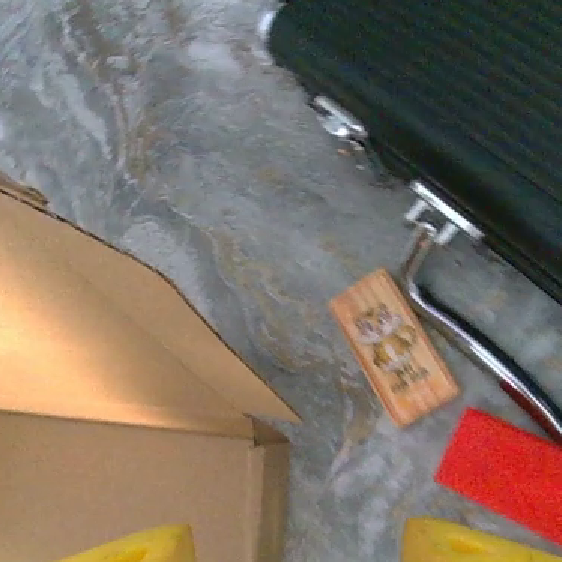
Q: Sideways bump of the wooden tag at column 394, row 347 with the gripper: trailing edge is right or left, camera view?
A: Left.
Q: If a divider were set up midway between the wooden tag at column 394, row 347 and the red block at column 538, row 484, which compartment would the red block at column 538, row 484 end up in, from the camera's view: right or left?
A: Right.
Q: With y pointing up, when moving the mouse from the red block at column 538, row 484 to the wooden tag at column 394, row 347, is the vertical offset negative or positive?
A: Positive.
